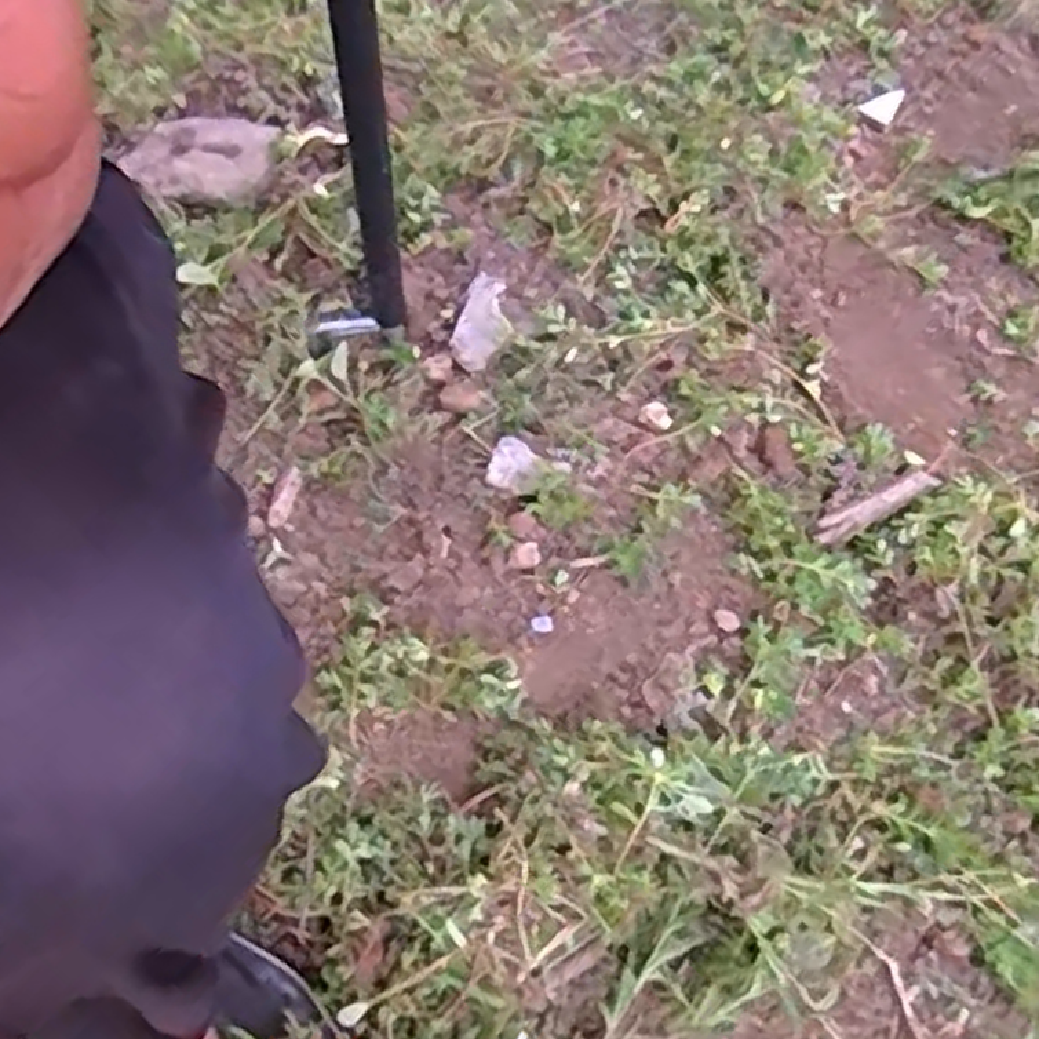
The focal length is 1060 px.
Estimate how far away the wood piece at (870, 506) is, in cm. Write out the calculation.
Endpoints: (815, 539), (938, 478)
Actual span ≈ 9.7 cm
Span in the image = sqrt((938 - 815)^2 + (539 - 478)^2) = 137 px
Distance from the camera = focal length * actual span / span in the image = 1060 * 9.7 / 137 = 75.1 cm
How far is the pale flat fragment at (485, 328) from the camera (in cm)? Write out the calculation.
Endpoints: (501, 280), (468, 372)
Actual span ≈ 7.5 cm
Span in the image = sqrt((501 - 468)^2 + (372 - 280)^2) = 98 px
Distance from the camera = focal length * actual span / span in the image = 1060 * 7.5 / 98 = 81.1 cm
